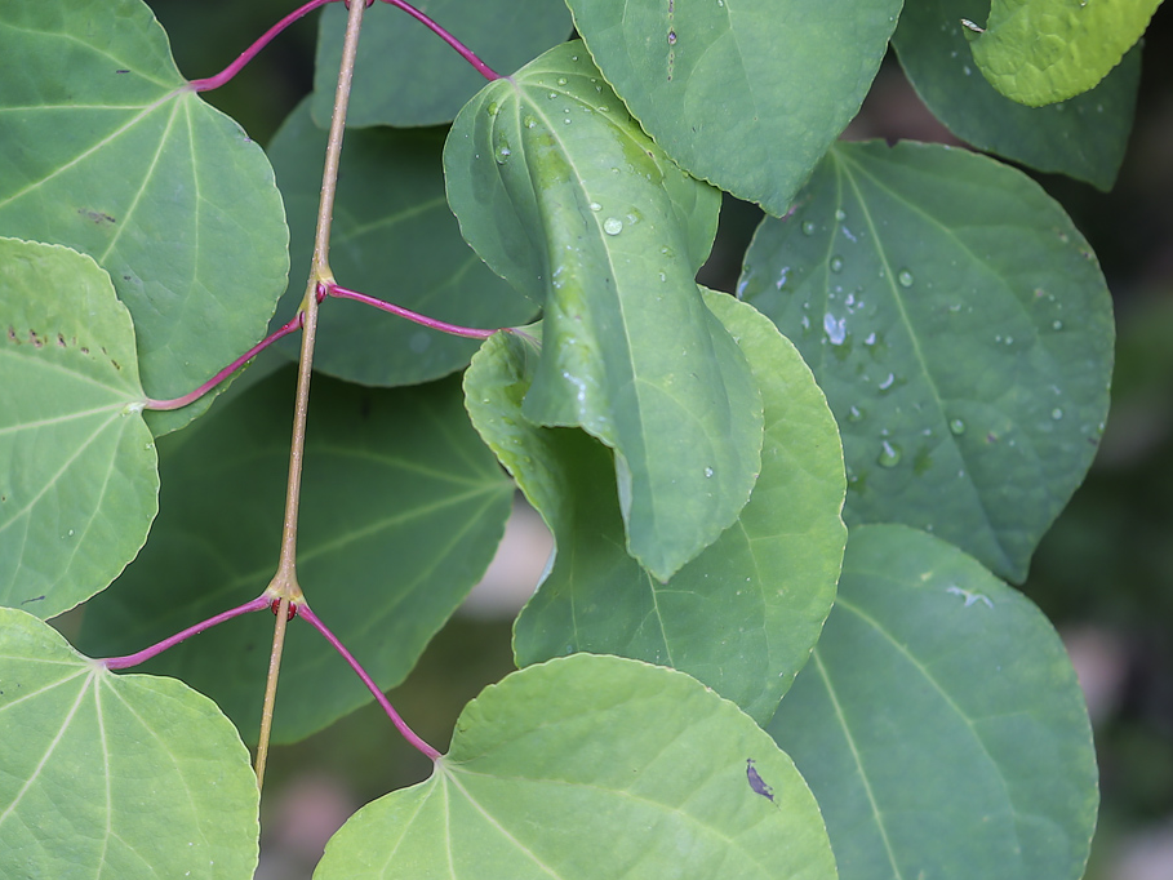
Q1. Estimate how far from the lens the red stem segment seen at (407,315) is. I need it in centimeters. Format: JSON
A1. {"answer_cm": 28.1}

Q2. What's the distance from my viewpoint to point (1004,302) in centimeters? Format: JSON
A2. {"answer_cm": 30.8}

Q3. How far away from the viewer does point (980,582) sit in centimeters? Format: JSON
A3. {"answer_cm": 29.8}

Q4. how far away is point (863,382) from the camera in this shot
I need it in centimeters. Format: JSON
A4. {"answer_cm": 30.5}

